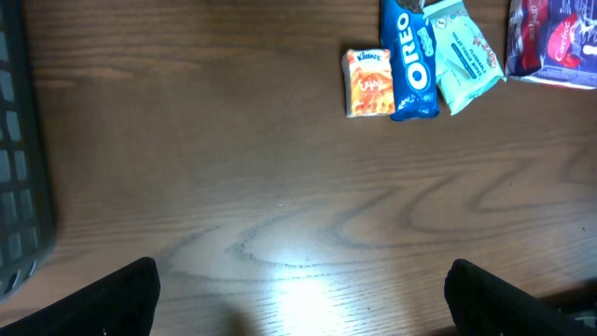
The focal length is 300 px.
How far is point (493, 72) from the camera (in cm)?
34.9
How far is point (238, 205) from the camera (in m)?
0.356
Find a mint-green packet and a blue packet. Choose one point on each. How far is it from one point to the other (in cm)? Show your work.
Mint-green packet: pixel (469, 73), depth: about 34.8 cm
Blue packet: pixel (407, 31), depth: about 34.1 cm
Difference across the image: about 8.8 cm
Depth difference = 34.8 - 34.1 = 0.7 cm
Distance = sqrt(difference across the image^2 + depth difference^2) = sqrt(8.8^2 + 0.7^2) = 8.8 cm
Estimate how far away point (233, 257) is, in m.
0.358
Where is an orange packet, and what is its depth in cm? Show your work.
Location: (366, 63)
Edge pixels: (365, 50), (371, 115)
Size in pixels = sqrt((371 - 365)^2 + (115 - 50)^2) = 65 px
Actual size: about 7.2 cm
Depth = focal length * actual size / size in pixels = 300 * 7.2 / 65 = 33.2 cm
